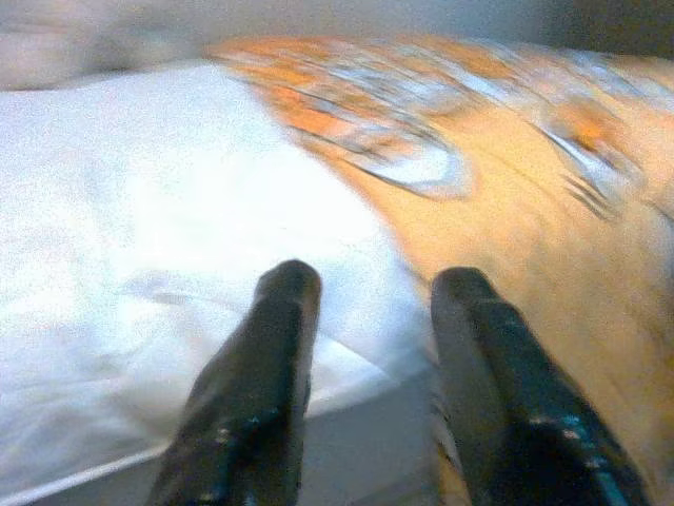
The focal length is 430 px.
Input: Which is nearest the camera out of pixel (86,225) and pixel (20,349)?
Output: pixel (20,349)
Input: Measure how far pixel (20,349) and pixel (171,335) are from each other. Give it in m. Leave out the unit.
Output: 0.106
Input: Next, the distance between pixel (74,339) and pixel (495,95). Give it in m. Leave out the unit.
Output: 0.632
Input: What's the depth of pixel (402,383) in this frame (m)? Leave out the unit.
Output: 0.413
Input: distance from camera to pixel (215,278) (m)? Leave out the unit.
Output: 0.374
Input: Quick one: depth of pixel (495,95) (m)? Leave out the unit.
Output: 0.657
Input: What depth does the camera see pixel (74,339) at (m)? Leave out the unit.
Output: 0.327
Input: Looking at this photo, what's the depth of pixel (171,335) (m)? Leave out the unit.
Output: 0.340
